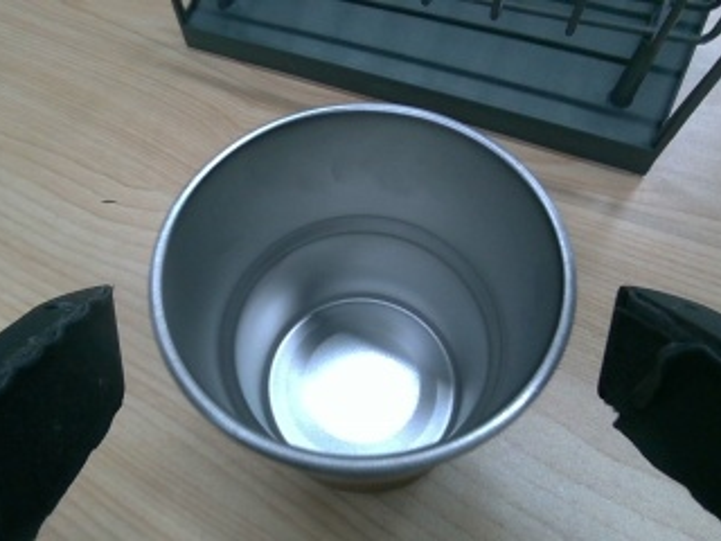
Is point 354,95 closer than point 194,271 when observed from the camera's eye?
No

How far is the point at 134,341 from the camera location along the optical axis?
0.173 m

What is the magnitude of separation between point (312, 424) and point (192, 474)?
1.85 inches

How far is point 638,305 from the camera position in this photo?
0.082 metres

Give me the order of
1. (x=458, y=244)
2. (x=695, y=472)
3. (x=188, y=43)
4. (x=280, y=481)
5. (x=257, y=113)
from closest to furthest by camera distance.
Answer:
1. (x=695, y=472)
2. (x=458, y=244)
3. (x=280, y=481)
4. (x=257, y=113)
5. (x=188, y=43)

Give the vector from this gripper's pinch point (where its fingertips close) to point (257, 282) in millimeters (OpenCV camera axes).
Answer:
(-27, -3, 18)

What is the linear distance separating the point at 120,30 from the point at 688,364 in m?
0.305

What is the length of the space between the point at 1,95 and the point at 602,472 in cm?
31.7

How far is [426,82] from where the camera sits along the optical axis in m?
0.217

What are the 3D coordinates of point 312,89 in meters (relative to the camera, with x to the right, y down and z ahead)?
(-0.024, -0.088, 0.237)

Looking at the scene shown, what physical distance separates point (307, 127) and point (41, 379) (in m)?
0.075

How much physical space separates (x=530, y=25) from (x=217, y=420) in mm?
213

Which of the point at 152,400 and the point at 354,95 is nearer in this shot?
the point at 152,400

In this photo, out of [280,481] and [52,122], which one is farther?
[52,122]

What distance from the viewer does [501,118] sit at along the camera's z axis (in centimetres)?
21.3

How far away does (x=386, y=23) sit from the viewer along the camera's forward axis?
0.743 feet

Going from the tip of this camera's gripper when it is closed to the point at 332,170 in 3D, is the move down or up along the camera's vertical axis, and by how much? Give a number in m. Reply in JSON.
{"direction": "up", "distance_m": 0.031}

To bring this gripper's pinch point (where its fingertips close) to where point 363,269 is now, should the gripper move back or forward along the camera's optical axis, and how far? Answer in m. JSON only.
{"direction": "forward", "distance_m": 0.030}

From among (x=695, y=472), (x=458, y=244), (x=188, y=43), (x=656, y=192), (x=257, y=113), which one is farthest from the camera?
(x=188, y=43)

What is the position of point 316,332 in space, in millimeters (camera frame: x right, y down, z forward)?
(-14, 19, 147)

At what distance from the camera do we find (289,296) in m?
0.140

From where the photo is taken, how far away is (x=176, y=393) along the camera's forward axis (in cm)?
16.4

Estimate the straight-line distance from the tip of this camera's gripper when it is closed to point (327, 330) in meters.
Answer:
0.038

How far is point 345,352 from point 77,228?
0.135m

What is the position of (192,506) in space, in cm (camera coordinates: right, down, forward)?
(-5.2, 7.3, 14.6)

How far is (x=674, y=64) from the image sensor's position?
0.660ft

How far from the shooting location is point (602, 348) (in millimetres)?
170
